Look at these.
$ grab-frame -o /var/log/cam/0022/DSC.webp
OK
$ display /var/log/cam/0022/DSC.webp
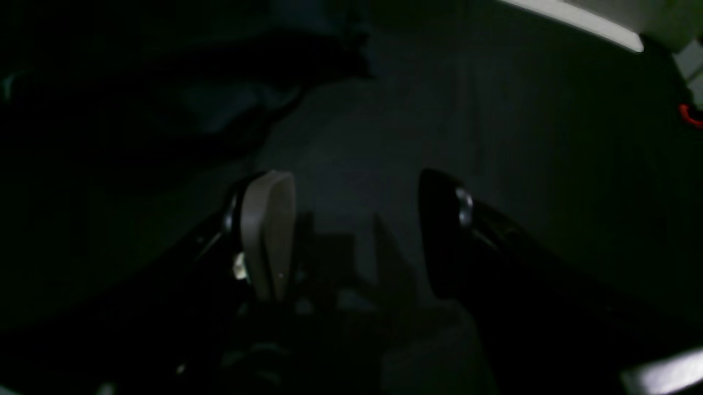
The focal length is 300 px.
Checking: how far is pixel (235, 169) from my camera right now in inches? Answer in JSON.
{"value_in": 10.1}

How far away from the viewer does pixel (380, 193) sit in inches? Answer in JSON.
{"value_in": 10.7}

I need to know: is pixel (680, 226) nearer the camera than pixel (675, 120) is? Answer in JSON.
{"value": true}

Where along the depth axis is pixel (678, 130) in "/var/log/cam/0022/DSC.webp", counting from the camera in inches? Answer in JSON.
{"value_in": 15.5}

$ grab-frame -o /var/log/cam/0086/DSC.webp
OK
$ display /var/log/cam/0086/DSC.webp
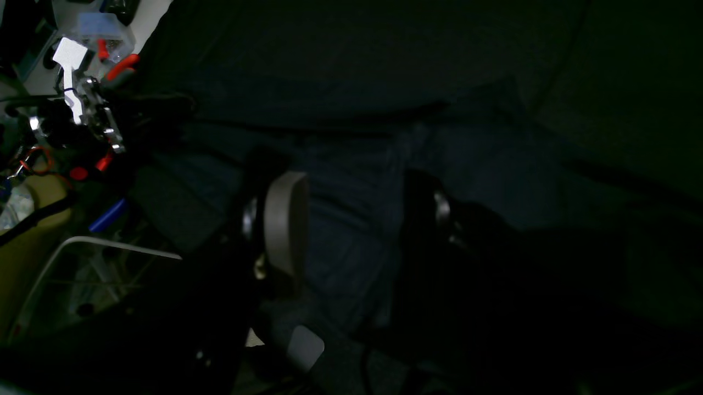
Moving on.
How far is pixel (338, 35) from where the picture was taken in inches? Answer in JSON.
{"value_in": 13.0}

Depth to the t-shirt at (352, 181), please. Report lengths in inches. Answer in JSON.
{"value_in": 10.9}

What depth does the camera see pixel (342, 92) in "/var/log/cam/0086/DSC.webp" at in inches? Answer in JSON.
{"value_in": 12.2}

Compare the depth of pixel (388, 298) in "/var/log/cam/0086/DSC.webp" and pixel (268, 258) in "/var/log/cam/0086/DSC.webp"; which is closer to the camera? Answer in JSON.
{"value": "pixel (268, 258) in \"/var/log/cam/0086/DSC.webp\""}

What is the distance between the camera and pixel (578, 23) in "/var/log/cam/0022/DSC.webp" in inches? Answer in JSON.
{"value_in": 17.4}

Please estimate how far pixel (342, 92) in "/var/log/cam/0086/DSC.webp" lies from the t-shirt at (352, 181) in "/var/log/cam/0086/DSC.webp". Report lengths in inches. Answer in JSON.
{"value_in": 3.9}

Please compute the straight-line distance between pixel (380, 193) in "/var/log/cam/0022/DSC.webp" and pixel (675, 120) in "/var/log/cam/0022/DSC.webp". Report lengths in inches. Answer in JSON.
{"value_in": 17.5}

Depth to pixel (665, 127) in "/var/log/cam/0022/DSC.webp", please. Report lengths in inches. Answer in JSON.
{"value_in": 15.4}

